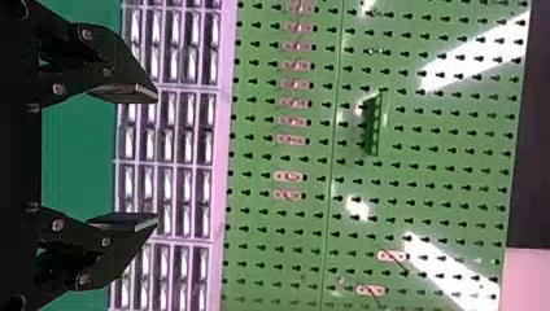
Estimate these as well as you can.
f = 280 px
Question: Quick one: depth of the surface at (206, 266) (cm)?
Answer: 60.3 centimetres.

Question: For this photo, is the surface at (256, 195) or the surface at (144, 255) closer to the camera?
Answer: The surface at (144, 255).

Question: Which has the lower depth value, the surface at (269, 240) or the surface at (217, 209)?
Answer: The surface at (217, 209).

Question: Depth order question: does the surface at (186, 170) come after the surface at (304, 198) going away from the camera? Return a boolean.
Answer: False

